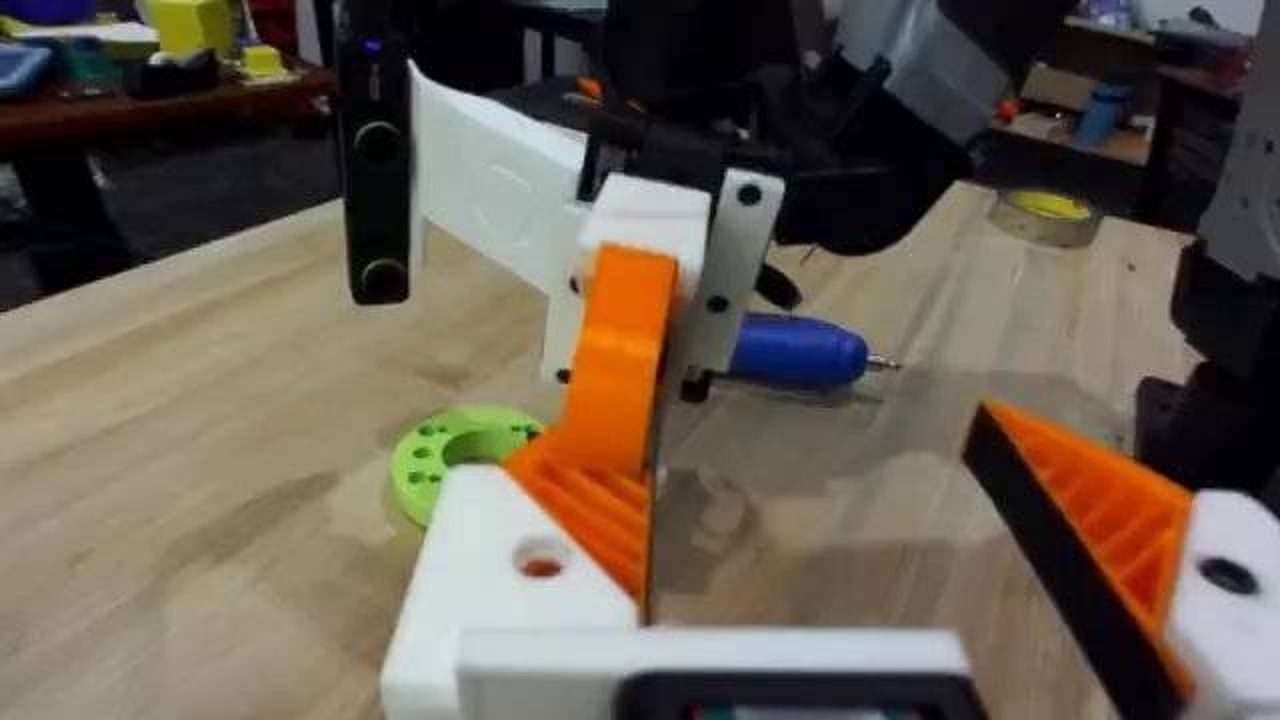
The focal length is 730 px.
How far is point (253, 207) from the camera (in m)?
2.544
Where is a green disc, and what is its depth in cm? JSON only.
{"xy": [465, 437], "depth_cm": 40.4}
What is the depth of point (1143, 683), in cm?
10.3
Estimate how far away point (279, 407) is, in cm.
44.1
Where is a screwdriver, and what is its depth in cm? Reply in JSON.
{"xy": [797, 353], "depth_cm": 47.5}
